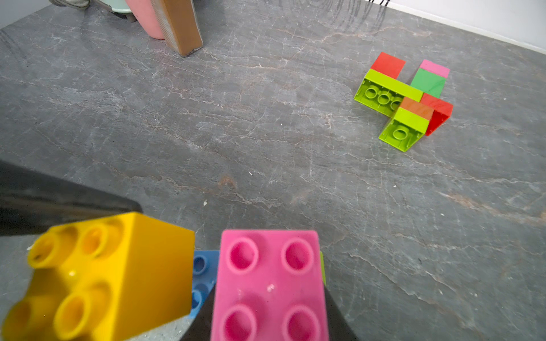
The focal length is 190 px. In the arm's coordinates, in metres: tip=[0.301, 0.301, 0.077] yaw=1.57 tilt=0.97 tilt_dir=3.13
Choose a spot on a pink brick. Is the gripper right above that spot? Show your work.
Pink brick: at (268, 283)
Going straight down, the gripper lands at: (268, 278)
Gap right in the picture: about 0.000 m
Gap up in the picture: about -0.002 m
Picture right, in the arm's axes = (cos(yaw), sin(yaw)) = (cos(1.57), sin(1.57)) = (0.001, 1.000)
Picture up, in the arm's axes = (-sin(yaw), cos(yaw)) = (-1.000, 0.001)
Move = gap right * picture right + gap up * picture up = 0.000 * (0.001, 1.000) + (-0.002) * (-1.000, 0.001) = (0.002, 0.000) m
Goal = tip + move = (0.301, 0.301) + (0.002, 0.000) = (0.303, 0.301) m
Distance to move = sqrt(0.002^2 + 0.000^2) = 0.002 m
Lined up (within 0.02 m)? 0.002 < 0.02, so yes
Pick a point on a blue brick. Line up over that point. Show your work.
Blue brick: at (202, 274)
Going straight down, the gripper lands at: (268, 278)
Gap right in the picture: about -0.036 m
Gap up in the picture: about 0.002 m
Picture right, in the arm's axes = (cos(yaw), sin(yaw)) = (cos(1.57), sin(1.57)) = (0.001, 1.000)
Picture up, in the arm's axes = (-sin(yaw), cos(yaw)) = (-1.000, 0.001)
Move = gap right * picture right + gap up * picture up = -0.036 * (0.001, 1.000) + 0.002 * (-1.000, 0.001) = (-0.002, -0.036) m
Goal = tip + move = (0.301, 0.301) + (-0.002, -0.036) = (0.299, 0.265) m
Distance to move = sqrt((-0.002)^2 + (-0.036)^2) = 0.036 m
Lined up to begin with (within 0.02 m)? 0.036 >= 0.02, so no
